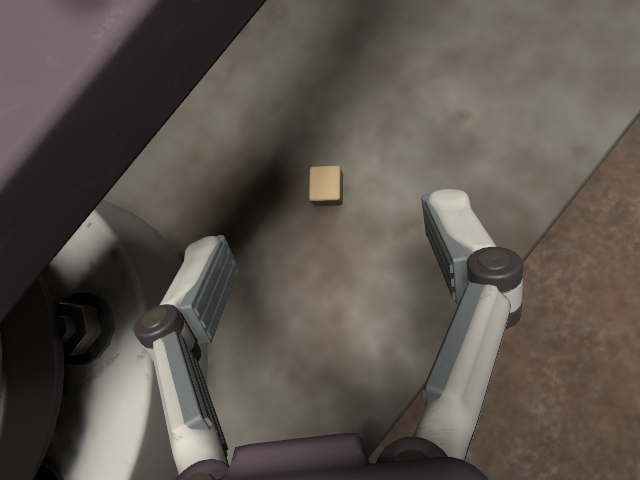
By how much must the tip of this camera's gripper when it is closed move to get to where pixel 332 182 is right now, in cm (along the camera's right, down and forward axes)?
(0.4, -2.8, 4.9)

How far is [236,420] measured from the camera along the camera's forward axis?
0.179m

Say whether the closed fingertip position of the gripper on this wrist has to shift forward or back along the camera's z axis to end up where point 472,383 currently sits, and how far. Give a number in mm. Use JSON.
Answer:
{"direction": "back", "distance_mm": 56}

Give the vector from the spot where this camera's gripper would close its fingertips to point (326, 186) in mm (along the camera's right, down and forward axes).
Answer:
(2, -27, 49)

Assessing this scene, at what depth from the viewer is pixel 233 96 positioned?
0.683 ft

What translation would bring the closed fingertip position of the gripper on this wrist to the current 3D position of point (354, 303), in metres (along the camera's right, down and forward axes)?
(0.014, 0.024, 0.049)

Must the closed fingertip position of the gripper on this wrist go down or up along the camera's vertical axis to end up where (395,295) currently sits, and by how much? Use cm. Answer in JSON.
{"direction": "down", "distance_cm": 2.1}

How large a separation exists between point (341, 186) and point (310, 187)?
1.4 cm

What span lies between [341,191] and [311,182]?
1.4 cm

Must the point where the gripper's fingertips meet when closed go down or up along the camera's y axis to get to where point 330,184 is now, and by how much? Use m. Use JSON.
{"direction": "up", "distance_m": 0.027}

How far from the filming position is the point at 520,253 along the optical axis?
170 millimetres

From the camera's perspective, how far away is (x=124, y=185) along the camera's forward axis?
21.1 centimetres

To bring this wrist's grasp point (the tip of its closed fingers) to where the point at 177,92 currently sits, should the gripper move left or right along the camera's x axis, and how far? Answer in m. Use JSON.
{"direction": "left", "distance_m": 0.032}

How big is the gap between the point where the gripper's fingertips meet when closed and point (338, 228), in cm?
5.7

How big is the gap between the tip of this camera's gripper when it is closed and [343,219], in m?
0.059

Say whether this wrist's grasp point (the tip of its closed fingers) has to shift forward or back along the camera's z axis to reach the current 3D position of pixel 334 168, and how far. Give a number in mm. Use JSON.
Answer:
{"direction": "forward", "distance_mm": 50}

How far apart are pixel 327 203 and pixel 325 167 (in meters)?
0.016

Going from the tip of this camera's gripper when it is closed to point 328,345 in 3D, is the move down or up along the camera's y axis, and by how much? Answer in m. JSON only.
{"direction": "down", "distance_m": 0.043}

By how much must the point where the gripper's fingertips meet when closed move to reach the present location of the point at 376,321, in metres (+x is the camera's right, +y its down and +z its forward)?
(0.023, 0.032, 0.046)

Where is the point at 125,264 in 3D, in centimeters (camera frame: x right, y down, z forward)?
(-7.2, 0.9, 15.1)
